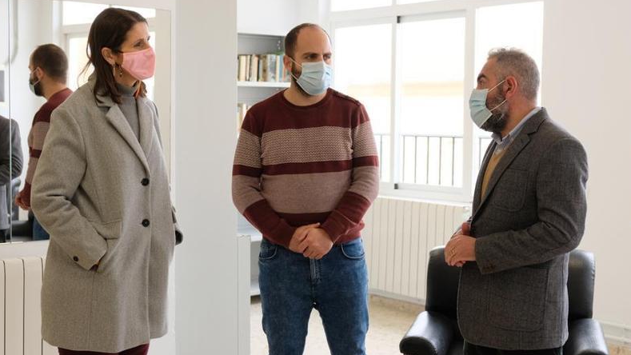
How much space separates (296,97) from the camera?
9.09 feet

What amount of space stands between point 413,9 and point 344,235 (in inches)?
148

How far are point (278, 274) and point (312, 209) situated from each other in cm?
25

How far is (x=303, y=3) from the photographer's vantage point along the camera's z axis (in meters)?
6.76

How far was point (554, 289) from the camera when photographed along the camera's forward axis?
7.61 ft

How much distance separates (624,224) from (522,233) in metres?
2.77

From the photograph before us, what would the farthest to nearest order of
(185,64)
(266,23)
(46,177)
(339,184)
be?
(266,23)
(185,64)
(339,184)
(46,177)

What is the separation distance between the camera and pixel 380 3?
6464 mm

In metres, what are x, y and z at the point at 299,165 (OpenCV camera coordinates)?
(-0.05, -0.04, 2.69)

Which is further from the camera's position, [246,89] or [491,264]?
[246,89]

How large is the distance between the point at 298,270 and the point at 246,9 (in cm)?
411

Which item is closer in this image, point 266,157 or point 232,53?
point 266,157

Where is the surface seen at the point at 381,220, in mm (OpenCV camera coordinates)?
(508, 328, 6083)

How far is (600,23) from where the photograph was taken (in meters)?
4.78

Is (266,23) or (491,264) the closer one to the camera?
(491,264)

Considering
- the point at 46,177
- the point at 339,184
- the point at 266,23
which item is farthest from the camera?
the point at 266,23

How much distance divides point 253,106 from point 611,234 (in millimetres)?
2885

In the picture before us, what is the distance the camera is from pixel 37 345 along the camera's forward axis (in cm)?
319

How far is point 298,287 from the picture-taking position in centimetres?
268

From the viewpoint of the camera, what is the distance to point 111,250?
7.23 feet

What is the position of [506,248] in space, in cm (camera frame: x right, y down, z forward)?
(54, 20, 227)

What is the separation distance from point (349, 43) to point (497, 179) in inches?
182

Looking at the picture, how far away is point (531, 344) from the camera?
230 centimetres
